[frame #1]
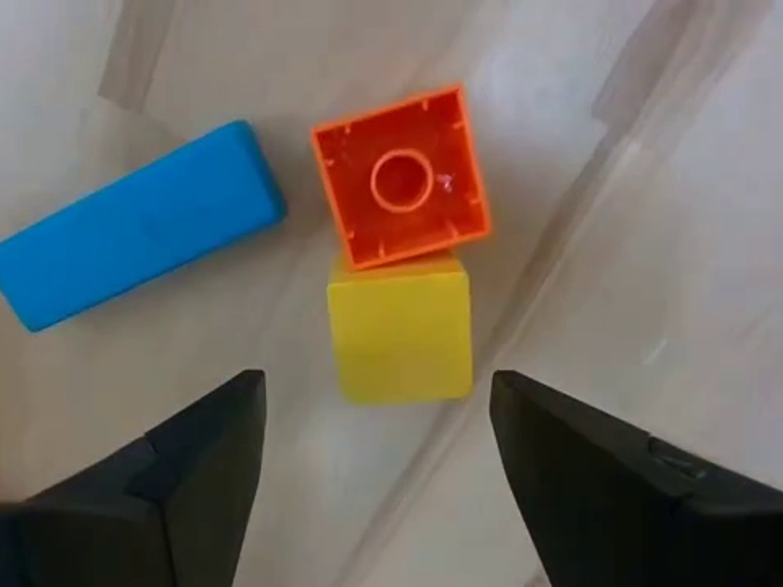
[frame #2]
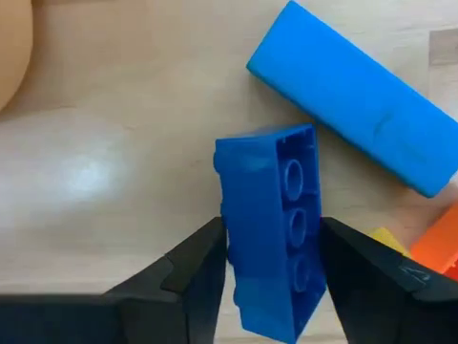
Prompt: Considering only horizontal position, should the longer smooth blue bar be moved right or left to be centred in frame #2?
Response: left

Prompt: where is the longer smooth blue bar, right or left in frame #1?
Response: left

